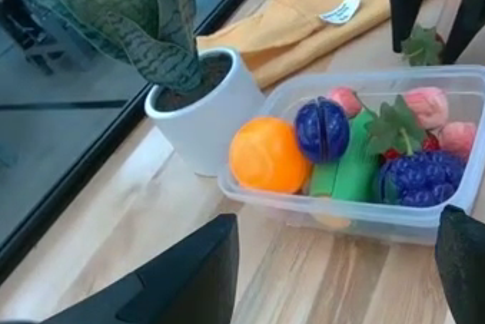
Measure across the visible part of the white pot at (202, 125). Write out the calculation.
True span ≈ 8.8 cm
Edge pixels: (171, 142), (252, 76)
Span in pixels = √((252 - 171)² + (142 - 76)²) = 104 px
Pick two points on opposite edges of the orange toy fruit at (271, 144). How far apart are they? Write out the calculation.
True span ≈ 4.8 cm
Edge pixels: (265, 190), (275, 118)
Span in pixels = √((275 - 265)² + (190 - 118)²) = 73 px
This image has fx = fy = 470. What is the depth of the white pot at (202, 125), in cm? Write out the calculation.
Distance = focal length × true span / span in pixels = 470 × 8.8 / 104 = 39.8 cm
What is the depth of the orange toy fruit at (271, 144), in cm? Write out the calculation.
Distance = focal length × true span / span in pixels = 470 × 4.8 / 73 = 30.9 cm
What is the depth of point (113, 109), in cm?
280.8
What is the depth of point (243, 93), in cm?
38.7
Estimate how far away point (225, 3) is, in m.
0.68
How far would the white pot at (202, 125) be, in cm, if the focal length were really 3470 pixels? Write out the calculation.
Distance = focal length × true span / span in pixels = 3470 × 8.8 / 104 = 293.6 cm
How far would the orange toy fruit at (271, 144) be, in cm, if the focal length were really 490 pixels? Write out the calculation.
Distance = focal length × true span / span in pixels = 490 × 4.8 / 73 = 32.2 cm
